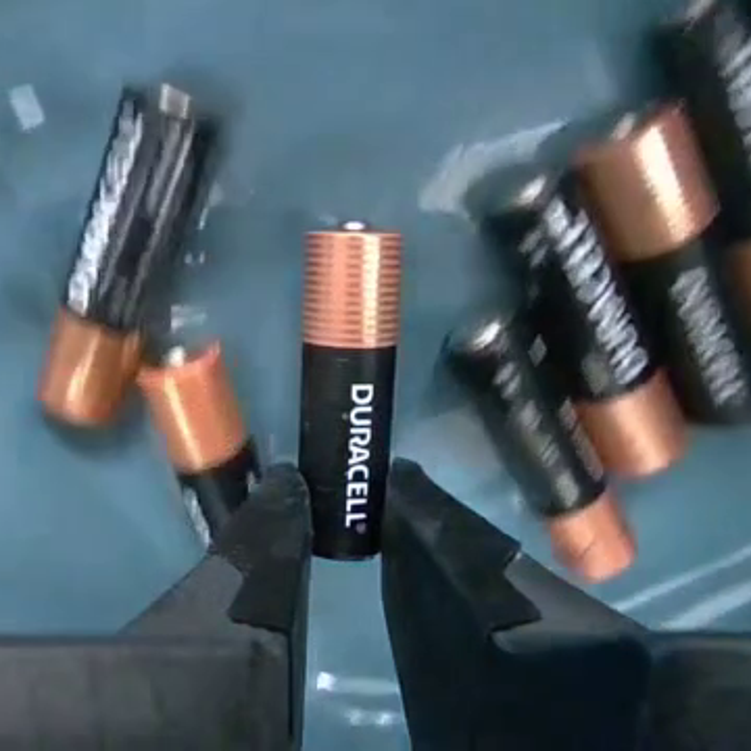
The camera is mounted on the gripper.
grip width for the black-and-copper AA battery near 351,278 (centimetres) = 1.3
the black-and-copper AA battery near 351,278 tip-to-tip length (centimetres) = 4.8
